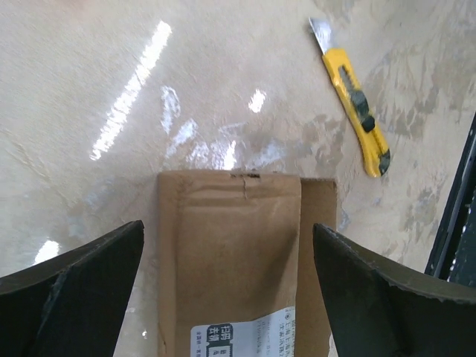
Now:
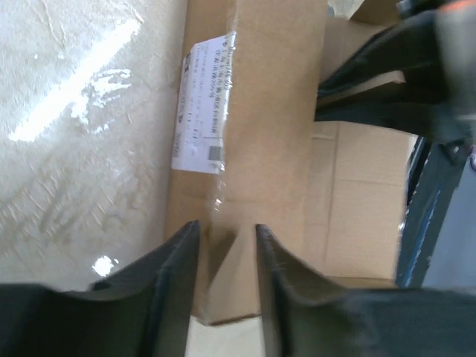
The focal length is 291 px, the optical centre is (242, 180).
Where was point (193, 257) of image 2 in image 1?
on the gripper
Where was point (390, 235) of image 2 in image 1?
hidden
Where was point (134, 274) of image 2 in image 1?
on the gripper
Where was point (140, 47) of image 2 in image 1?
[118, 149]
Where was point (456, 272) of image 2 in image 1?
out of view
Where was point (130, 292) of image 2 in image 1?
on the gripper
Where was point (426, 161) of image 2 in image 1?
out of view
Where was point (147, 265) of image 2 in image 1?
on the gripper
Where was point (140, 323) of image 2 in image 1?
on the gripper
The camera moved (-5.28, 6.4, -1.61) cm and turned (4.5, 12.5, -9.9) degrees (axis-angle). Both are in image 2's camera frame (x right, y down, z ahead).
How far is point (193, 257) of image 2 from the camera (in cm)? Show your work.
In image 1: it moves with the camera, so can't triangulate
Depth ≈ 12.8 cm
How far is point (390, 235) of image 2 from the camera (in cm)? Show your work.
In image 1: hidden, so can't triangulate
Depth ≈ 23.7 cm
